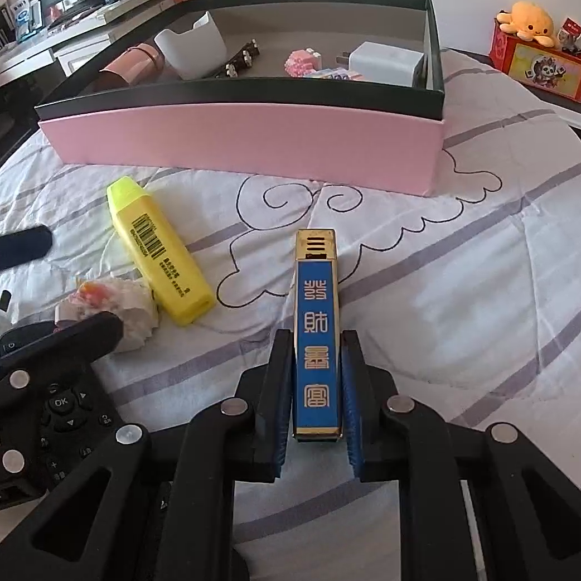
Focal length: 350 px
For the blue-and-yellow pack at (315, 395), the width is 1.4cm.
Judging by eye, the box at (544, 68) is 77.5cm from the camera.
